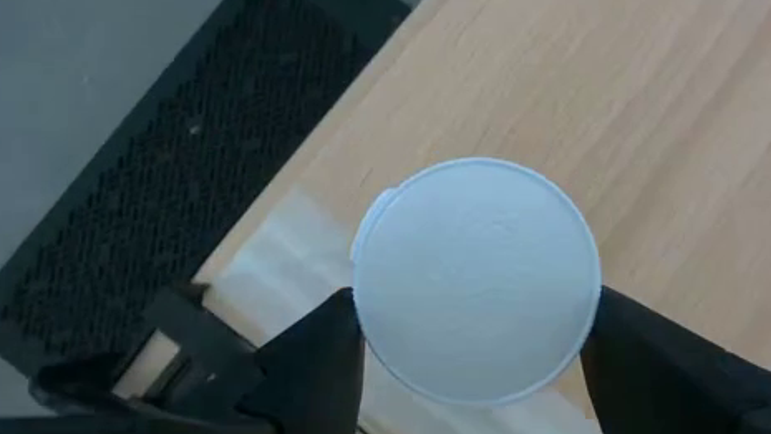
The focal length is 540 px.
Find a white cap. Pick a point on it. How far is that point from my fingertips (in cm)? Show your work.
Where the fingertips would meet: at (468, 312), depth ≈ 11.0 cm
White cap: at (473, 252), depth ≈ 9.6 cm
Ahead = object depth - fingertip depth = 9.6 - 11.0 = -1.4 cm
Right of the fingertips ≈ 0.0 cm
Down from the fingertips ≈ -1.3 cm
Total distance = √(ahead² + right² + down²) = √((-1.4)² + 0.0² + (-1.3)²) = 1.9 cm
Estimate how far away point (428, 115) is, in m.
0.184
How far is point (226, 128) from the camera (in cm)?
61.4
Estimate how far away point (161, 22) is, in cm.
115.3
